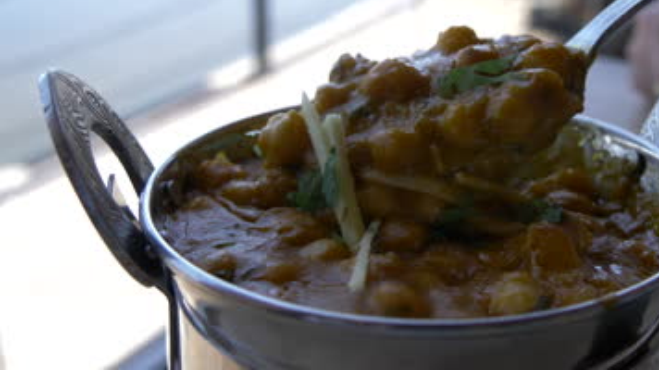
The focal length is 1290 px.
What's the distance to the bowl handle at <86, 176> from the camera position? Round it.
31 centimeters
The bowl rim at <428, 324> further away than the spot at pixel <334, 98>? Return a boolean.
false
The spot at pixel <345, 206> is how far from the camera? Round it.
33 centimeters
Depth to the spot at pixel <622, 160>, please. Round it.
39 centimeters
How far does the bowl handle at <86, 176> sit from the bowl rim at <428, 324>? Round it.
10 centimeters
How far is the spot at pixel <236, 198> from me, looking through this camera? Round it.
35 centimeters
